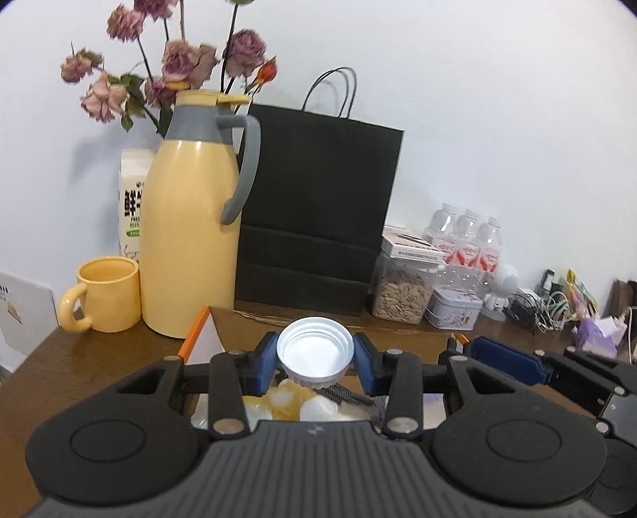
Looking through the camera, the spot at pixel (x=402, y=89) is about 49.9 centimetres away.
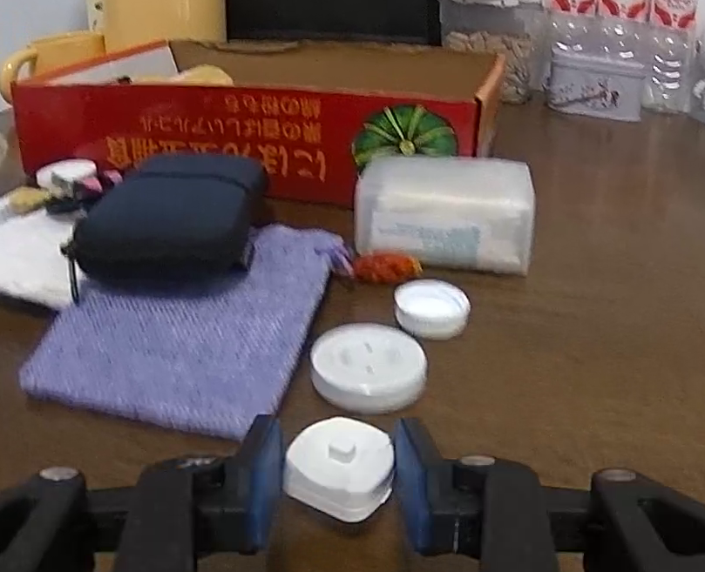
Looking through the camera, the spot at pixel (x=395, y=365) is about 22.4 centimetres away.
